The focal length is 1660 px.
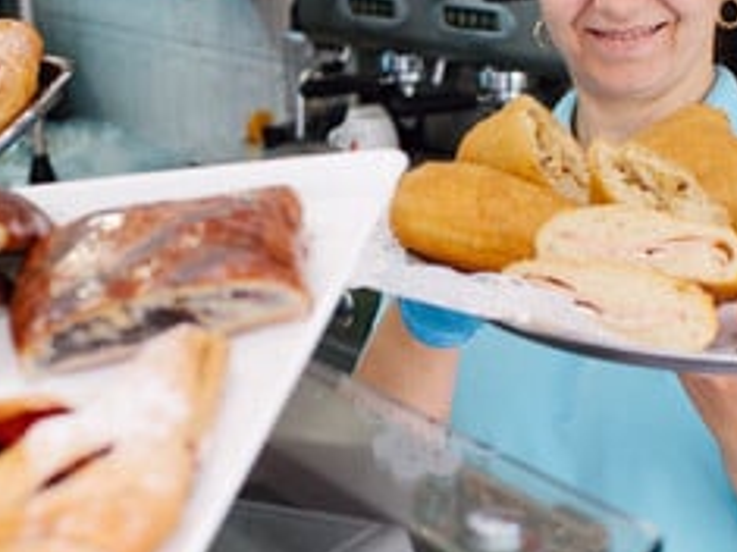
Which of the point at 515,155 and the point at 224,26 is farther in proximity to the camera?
the point at 224,26

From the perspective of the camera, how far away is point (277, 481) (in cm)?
67

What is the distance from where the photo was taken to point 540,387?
1.18m

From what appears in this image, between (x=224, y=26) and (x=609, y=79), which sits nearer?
(x=609, y=79)

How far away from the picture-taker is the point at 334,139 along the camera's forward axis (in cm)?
238

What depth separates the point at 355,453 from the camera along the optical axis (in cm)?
68

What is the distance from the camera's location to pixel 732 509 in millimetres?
1091

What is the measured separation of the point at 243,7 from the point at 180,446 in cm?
303

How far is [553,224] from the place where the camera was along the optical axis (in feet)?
2.65

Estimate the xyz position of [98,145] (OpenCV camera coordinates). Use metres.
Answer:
(-0.65, -0.31, 3.97)

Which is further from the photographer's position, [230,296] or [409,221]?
[409,221]

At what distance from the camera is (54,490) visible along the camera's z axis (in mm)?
510

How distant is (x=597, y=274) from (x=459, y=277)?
0.07 meters

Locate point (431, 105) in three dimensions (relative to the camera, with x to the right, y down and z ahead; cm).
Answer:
(8, -23, 224)

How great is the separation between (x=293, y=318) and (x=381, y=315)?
575mm

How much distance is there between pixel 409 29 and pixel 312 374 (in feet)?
5.29

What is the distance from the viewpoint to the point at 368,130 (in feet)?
7.52

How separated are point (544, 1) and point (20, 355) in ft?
2.72

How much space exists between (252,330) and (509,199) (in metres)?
0.29

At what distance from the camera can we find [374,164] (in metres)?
0.74

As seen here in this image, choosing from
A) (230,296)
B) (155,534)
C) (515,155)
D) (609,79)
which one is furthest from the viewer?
(609,79)

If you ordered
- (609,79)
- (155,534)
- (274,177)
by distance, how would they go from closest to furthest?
(155,534)
(274,177)
(609,79)

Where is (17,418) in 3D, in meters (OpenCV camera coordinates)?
(-0.12, 0.05, 0.56)
